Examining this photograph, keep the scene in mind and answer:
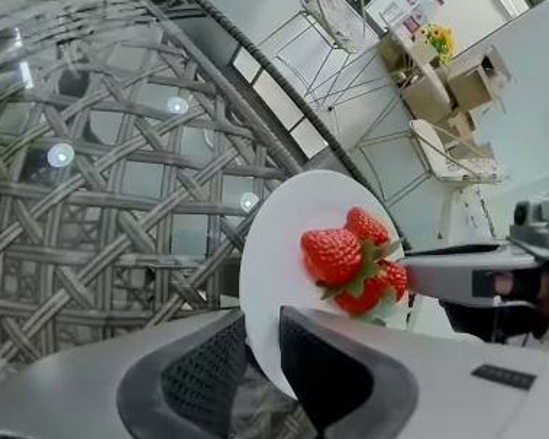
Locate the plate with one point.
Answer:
[281, 247]

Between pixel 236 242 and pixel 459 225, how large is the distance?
3961 mm

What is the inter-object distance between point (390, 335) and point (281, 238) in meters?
0.073

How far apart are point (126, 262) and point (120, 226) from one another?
1.8 cm

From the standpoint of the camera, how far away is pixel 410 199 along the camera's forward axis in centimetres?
169.6

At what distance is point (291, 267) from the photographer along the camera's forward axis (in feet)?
0.412

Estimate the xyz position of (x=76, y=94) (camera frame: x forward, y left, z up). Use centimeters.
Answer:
(8.9, 11.8, 7.2)

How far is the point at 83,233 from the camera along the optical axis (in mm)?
85

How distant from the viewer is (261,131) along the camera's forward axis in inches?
6.07

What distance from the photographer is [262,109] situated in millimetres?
160

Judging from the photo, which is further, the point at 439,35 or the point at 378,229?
the point at 439,35

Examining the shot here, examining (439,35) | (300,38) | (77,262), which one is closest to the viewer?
(77,262)

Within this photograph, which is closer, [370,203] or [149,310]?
[149,310]

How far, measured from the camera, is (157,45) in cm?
12.3

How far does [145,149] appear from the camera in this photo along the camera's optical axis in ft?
0.356

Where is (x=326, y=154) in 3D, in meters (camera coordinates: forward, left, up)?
(0.182, -0.045, 0.056)

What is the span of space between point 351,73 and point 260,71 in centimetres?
204.9

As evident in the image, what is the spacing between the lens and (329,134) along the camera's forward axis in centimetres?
18.6
